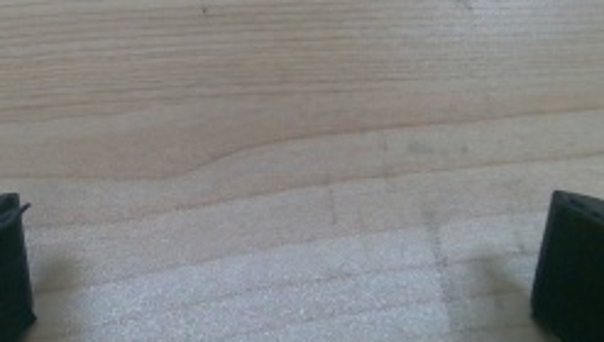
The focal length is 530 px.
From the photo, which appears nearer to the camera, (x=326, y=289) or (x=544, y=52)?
(x=326, y=289)

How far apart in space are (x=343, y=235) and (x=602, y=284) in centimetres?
4.4

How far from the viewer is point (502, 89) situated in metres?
0.131

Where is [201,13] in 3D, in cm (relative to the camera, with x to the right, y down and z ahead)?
(-2.5, -3.9, 13.1)

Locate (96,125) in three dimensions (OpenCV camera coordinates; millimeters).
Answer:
(-46, -10, 114)

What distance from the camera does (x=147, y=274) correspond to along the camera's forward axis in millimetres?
100

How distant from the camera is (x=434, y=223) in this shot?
113 millimetres

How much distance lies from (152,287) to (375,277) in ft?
0.141

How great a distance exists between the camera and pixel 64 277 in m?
0.097

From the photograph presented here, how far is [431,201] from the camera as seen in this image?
4.52 inches

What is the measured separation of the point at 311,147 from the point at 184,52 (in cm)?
3.9

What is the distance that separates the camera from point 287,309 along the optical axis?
10.0 centimetres

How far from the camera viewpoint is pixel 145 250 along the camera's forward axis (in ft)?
0.334

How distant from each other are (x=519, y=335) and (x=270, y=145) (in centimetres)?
6.1

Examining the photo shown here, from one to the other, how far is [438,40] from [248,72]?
0.156ft

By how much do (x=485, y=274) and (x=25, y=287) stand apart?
85 mm

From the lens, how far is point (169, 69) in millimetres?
123

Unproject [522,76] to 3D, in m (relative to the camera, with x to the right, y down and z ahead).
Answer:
(0.051, -0.022, 0.133)

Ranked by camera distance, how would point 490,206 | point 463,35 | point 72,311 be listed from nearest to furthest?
point 72,311 < point 490,206 < point 463,35

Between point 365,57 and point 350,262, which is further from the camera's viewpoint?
point 365,57

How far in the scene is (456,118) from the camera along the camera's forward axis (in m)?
0.125

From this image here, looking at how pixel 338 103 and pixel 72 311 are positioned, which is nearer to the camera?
pixel 72 311

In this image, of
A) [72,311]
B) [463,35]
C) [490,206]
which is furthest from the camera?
[463,35]
